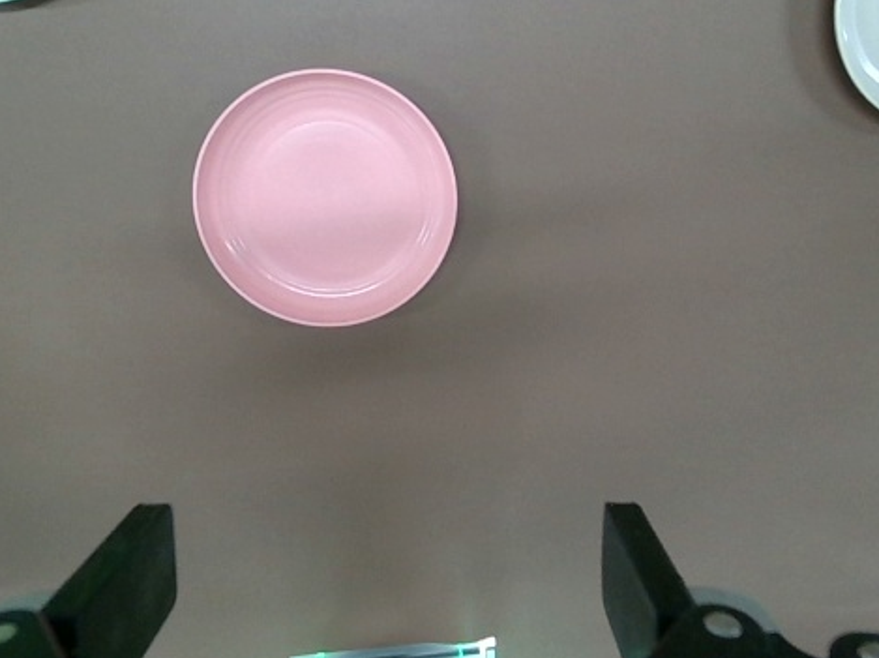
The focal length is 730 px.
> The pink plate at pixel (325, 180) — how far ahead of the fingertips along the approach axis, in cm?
In the gripper's forward direction, the gap from the tips to the pink plate at pixel (325, 180) measures 40.9 cm.
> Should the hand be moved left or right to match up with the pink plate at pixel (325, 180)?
In the photo, the pink plate at pixel (325, 180) is found to the left of the gripper.
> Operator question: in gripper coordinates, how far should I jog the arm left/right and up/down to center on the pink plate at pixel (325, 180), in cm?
In gripper coordinates, pointing the fingers straight at the pink plate at pixel (325, 180) calls for a shift of 7.7 cm to the left and 7.6 cm up.
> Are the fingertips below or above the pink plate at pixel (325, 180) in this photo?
In the photo, the fingertips are below the pink plate at pixel (325, 180).
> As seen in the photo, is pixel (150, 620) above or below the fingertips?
In the photo, pixel (150, 620) is below the fingertips.
